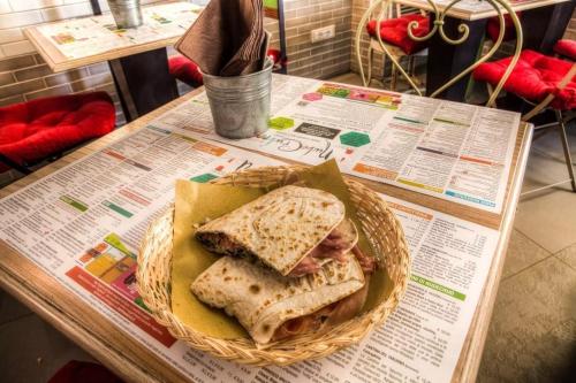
Operator: Let me know the depth of the printed paper menu at (383, 137). Give it in cm. Digits only.
Robot: 63.7
Operator: does the metal tin cup at (240, 102) sit further than 100 centimeters away from the lens
True or false?
Robot: False
Operator: So how far away from us is the folded flatbread wrap at (277, 292) in this picture in cm? Digits only.
Robot: 36.6
Operator: Straight-line distance, the folded flatbread wrap at (277, 292) to the printed paper menu at (383, 137) in cm? Digits only.
Robot: 33.9
Operator: the spot at (472, 276) further than 50 centimeters from cam
True or false?
Robot: False
